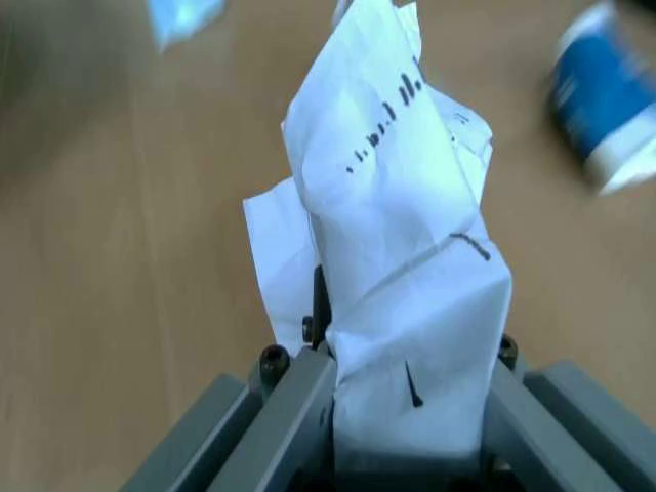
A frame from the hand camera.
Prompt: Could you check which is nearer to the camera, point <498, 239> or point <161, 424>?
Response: point <161, 424>

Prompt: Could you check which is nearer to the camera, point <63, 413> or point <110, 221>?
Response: point <63, 413>

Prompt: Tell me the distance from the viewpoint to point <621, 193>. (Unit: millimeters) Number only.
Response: 280

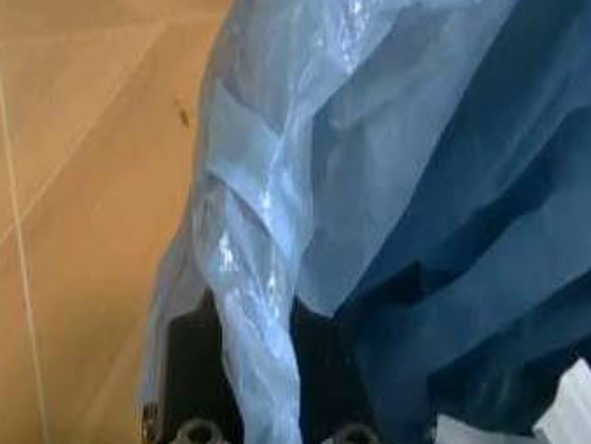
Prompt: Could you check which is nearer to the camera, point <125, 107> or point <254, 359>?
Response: point <254, 359>

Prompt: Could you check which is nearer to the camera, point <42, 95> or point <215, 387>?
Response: point <215, 387>

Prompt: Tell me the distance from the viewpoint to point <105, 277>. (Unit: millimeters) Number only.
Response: 486

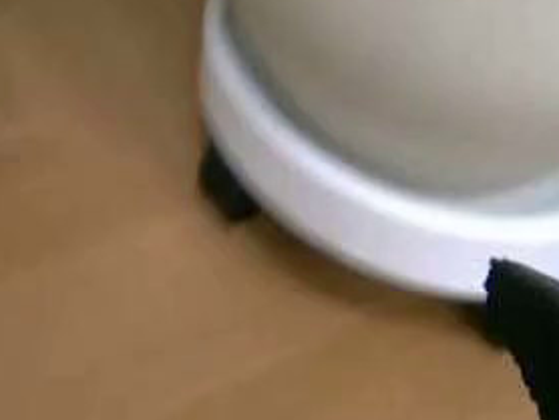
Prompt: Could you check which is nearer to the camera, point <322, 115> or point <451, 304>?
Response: point <322, 115>

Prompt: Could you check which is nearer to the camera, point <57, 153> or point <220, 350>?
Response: point <220, 350>

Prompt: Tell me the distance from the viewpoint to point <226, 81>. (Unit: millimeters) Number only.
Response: 521

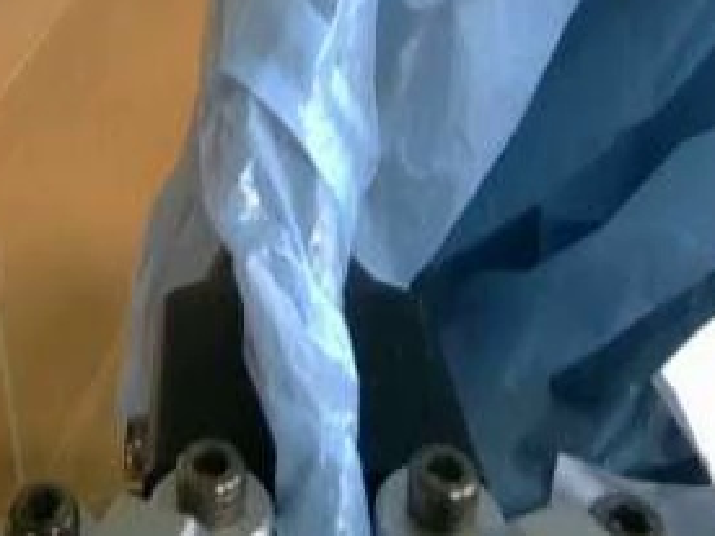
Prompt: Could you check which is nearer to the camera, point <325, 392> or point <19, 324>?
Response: point <325, 392>

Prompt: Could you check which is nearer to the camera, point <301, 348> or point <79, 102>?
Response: point <301, 348>

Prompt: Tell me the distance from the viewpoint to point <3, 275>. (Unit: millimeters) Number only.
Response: 458

